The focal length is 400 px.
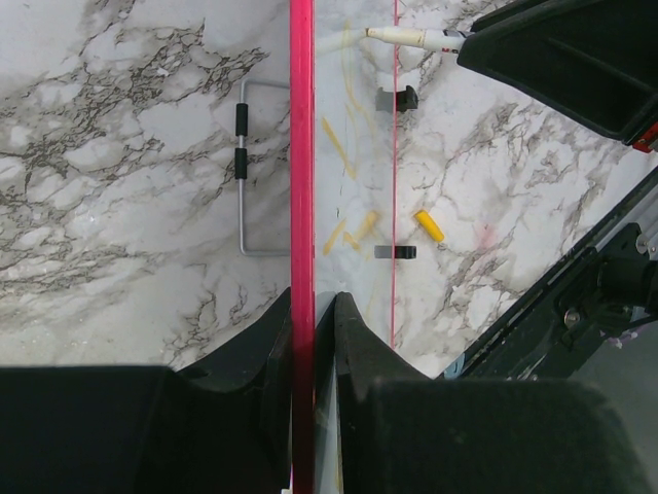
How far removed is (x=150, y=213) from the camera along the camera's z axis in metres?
0.32

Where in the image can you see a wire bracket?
(245, 175)

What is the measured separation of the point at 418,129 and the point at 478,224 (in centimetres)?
13.3

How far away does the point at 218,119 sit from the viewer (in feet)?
1.11

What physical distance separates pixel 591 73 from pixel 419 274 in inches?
11.29

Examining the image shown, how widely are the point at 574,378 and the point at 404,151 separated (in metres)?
0.41

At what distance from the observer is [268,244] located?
363mm

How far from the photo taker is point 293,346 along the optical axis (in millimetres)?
106

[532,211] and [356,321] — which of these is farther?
[532,211]

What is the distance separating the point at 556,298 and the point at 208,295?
44.4cm

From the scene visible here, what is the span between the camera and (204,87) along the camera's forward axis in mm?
332

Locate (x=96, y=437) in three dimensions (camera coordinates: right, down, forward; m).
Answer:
(-0.018, 0.015, 0.031)

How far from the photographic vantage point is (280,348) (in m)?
0.09

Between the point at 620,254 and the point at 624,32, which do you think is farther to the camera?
the point at 620,254

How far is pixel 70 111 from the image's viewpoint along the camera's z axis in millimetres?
295

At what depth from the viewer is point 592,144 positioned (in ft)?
1.79

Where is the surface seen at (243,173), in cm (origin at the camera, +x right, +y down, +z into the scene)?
(-7.6, -6.7, 34.4)

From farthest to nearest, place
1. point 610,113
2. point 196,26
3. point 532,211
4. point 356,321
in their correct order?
point 532,211, point 196,26, point 610,113, point 356,321
